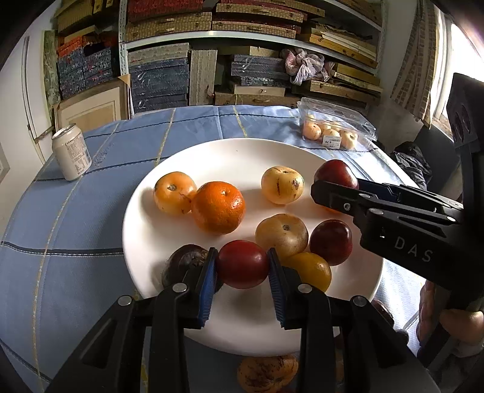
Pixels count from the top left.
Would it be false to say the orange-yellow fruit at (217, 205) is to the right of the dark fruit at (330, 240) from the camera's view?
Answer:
Yes
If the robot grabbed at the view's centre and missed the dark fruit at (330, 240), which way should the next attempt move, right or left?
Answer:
Right
